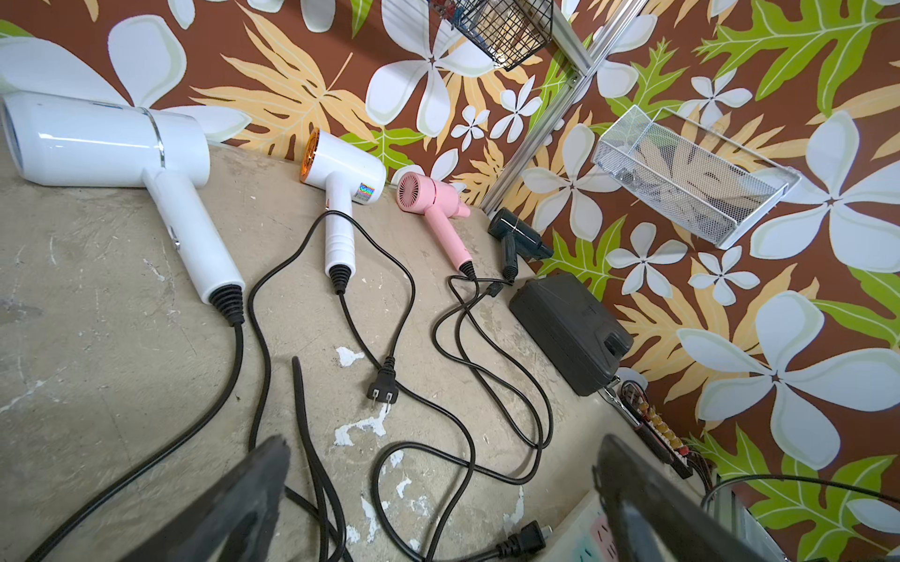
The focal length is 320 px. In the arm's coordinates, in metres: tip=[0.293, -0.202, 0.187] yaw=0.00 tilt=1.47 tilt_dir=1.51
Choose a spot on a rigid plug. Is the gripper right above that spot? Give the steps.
Rigid plug: at (383, 387)
Going straight down, the gripper lands: below the image
Gap right in the image ≈ 0.028 m
Gap up in the image ≈ 0.139 m
Image right, in the arm's axes = (cos(yaw), sin(yaw)) = (cos(0.00), sin(0.00)) = (1.000, 0.000)
Image up, in the arm's axes = (-sin(yaw), cos(yaw)) = (0.000, 1.000)
Move = gap right × image right + gap up × image up = 0.028 × (1.000, 0.000) + 0.139 × (0.000, 1.000) = (0.028, 0.139) m
Target = tip + move = (0.293, -0.202) + (0.028, 0.139) = (0.321, -0.063) m
Distance to move = √(0.028² + 0.139²) = 0.142 m
Lined up (within 0.02 m)? 0.142 ≥ 0.02, so no
